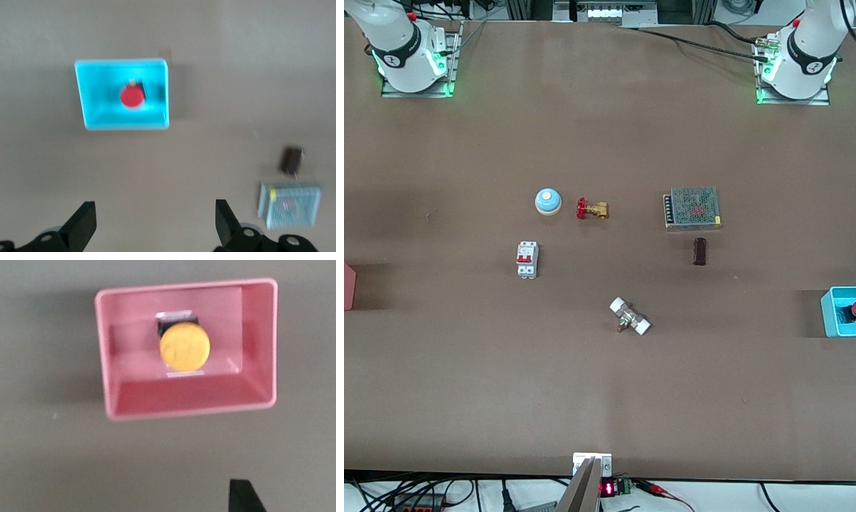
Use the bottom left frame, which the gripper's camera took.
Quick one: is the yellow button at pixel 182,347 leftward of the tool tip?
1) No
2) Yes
1
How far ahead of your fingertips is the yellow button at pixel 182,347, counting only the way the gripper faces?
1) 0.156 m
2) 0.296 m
1
